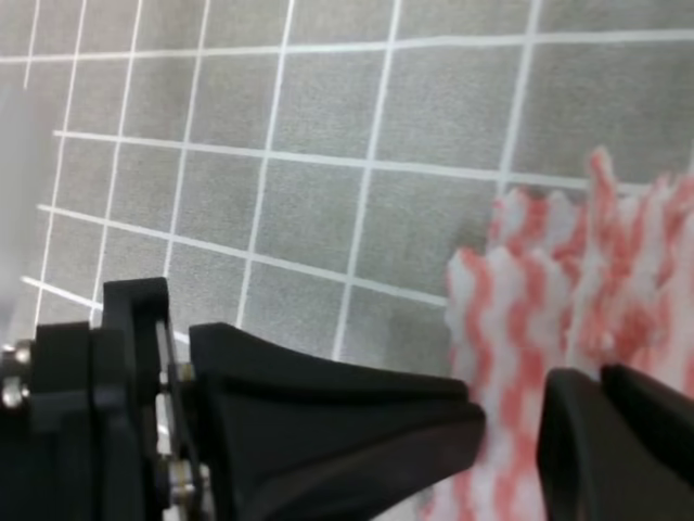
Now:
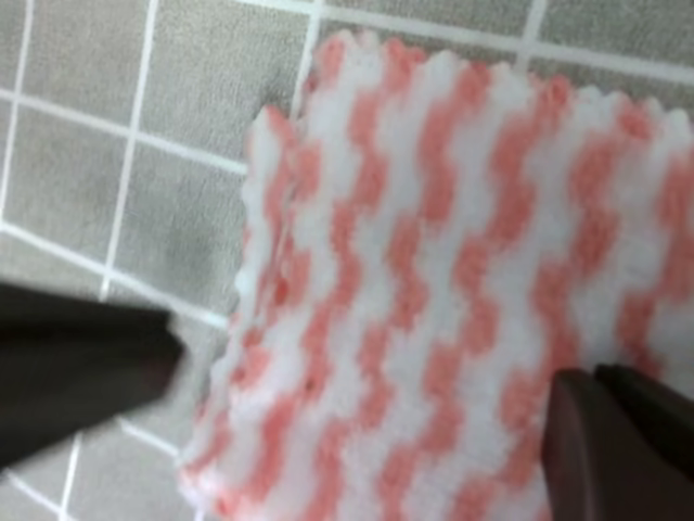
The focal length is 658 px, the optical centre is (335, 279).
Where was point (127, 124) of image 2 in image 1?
[344, 272]
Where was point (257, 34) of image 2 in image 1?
[453, 197]
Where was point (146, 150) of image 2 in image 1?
[361, 291]
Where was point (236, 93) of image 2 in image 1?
[437, 243]
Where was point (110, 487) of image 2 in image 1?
out of view
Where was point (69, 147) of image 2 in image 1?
[295, 292]
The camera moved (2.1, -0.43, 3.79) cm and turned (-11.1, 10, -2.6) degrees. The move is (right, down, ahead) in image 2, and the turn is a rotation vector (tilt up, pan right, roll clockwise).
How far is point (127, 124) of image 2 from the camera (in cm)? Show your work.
Match in image 1: (344, 272)
Lens distortion: small
Without the rotation = (344, 272) rotated by (11.1, -10, 2.6) degrees = (230, 139)
Shift in x = 230 - 127 = 103 px
Pixels from centre = 230 - 335 = -105 px
Depth = (focal length * move right - pixels from centre * move ahead) / shift = (658 * 2.1 - (-105) * 3.79) / 103 = (1381.8 - (-397.95)) / 103 = 1779.75 / 103 = 17.3 cm
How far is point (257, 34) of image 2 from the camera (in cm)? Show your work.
Match in image 1: (453, 197)
Lens distortion: small
Without the rotation = (453, 197) rotated by (11.1, -10, 2.6) degrees = (346, 68)
Shift in x = 346 - 257 = 89 px
Pixels from centre = 346 - 335 = 11 px
Depth = (focal length * move right - pixels from centre * move ahead) / shift = (658 * 2.1 - 11 * 3.79) / 89 = (1381.8 - 41.69) / 89 = 1340.11 / 89 = 15.1 cm
